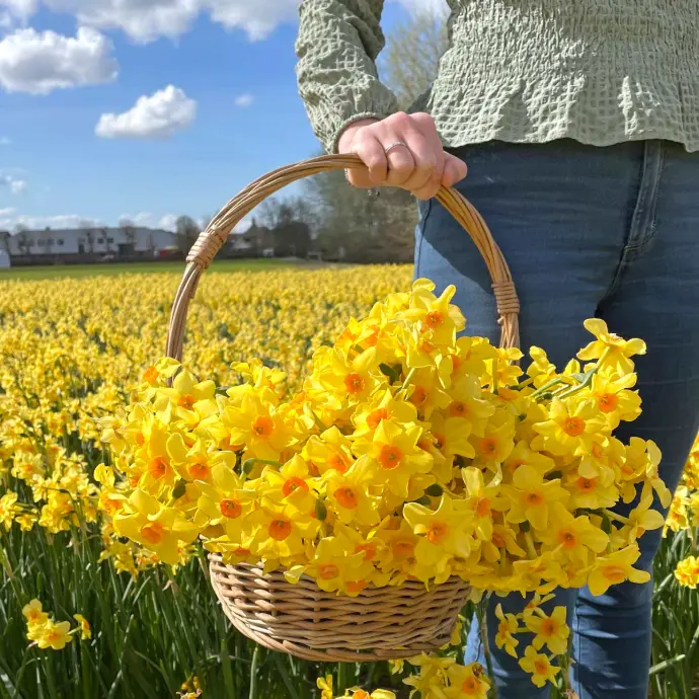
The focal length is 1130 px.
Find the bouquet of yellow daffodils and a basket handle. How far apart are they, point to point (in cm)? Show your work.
Bouquet of yellow daffodils: pixel (396, 462), depth ≈ 83.0 cm
Basket handle: pixel (309, 169), depth ≈ 105.1 cm
Difference in the image plane ≈ 26.1 cm
Depth difference = 105.1 − 83.0 = 22.1 cm
Straight-line distance = √(difference in the image plane² + depth difference²) = √(26.1² + 22.1²) = 34.2 cm
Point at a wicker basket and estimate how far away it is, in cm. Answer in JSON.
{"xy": [305, 601], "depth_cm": 89.8}
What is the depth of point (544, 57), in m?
1.18
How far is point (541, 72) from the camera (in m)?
1.18
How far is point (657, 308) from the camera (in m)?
1.20
